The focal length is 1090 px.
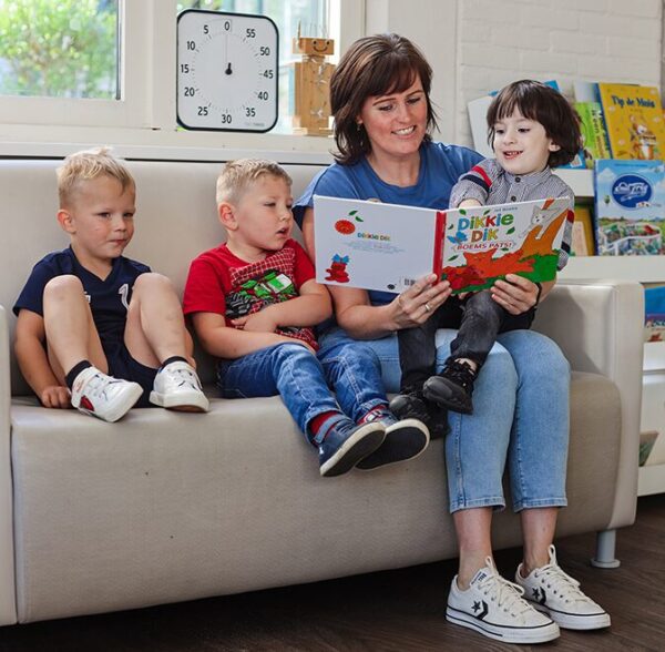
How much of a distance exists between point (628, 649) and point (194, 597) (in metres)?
0.72

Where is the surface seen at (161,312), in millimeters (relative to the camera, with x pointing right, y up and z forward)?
(-309, 25, 1964)

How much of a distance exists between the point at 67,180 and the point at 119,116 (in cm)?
96

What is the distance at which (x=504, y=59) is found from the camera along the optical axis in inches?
132

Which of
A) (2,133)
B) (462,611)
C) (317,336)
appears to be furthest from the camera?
(2,133)

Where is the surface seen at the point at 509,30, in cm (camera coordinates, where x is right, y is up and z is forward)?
(54, 91, 335)

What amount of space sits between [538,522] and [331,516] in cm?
38

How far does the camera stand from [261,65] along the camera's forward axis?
3.09 metres

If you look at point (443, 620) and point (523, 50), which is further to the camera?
point (523, 50)

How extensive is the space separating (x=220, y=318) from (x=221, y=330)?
41 mm

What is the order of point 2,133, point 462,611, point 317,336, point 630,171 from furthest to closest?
1. point 630,171
2. point 2,133
3. point 317,336
4. point 462,611

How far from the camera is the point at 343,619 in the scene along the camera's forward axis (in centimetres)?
195

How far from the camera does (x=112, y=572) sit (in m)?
1.69

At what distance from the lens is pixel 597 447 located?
2.11m

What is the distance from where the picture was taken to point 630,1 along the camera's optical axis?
3.57 meters

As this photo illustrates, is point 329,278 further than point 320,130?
No

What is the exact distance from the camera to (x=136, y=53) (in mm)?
2955

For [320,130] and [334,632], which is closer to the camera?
[334,632]

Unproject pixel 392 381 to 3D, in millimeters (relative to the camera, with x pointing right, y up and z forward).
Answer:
(114, -106, 2049)

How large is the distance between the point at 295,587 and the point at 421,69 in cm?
106

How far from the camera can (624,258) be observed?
3.27 meters

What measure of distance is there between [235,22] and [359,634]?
1847 millimetres

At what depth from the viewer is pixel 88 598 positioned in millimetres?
1675
